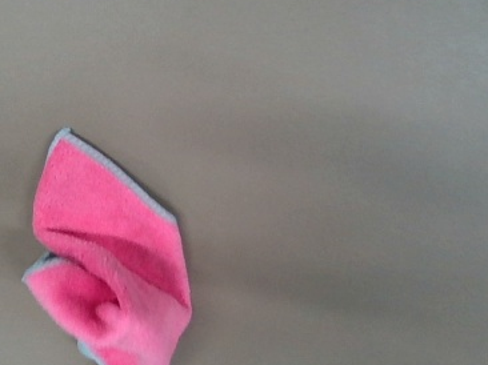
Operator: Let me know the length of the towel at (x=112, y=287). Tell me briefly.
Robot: The real-world length of the towel at (x=112, y=287) comes to approximately 15.4 centimetres.
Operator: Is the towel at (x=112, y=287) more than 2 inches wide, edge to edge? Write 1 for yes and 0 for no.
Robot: 1
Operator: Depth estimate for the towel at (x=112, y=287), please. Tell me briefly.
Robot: Relative to the camera, the towel at (x=112, y=287) sits at a depth of 31.5 centimetres.
